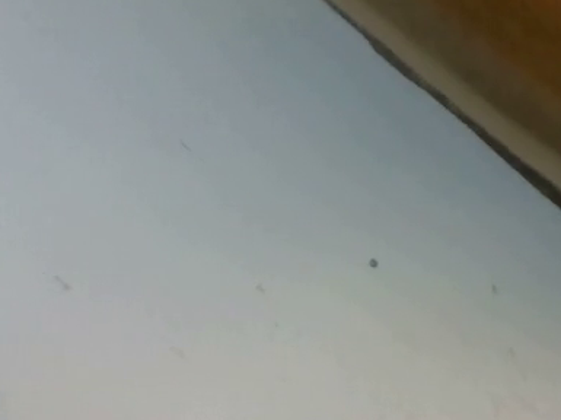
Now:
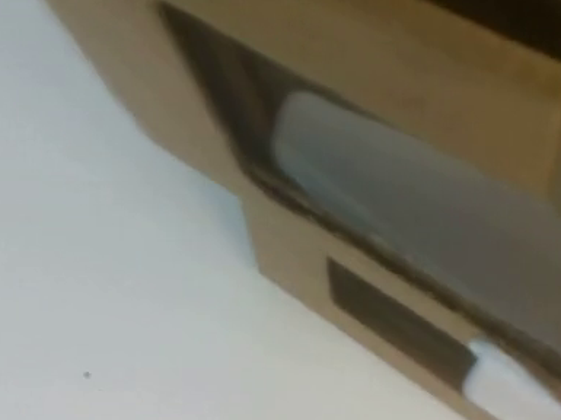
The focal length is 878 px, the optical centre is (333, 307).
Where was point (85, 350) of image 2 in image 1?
out of view
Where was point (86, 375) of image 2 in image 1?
out of view
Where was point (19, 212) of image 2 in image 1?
out of view
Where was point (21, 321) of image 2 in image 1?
out of view
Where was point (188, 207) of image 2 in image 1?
out of view
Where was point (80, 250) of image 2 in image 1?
out of view
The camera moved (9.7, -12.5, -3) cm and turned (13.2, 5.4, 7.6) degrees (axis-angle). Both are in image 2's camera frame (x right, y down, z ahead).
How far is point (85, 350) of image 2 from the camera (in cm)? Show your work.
In image 1: out of view, so can't triangulate
Estimated depth ≈ 43.6 cm
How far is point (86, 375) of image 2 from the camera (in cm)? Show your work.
In image 1: out of view, so can't triangulate
Estimated depth ≈ 43.3 cm
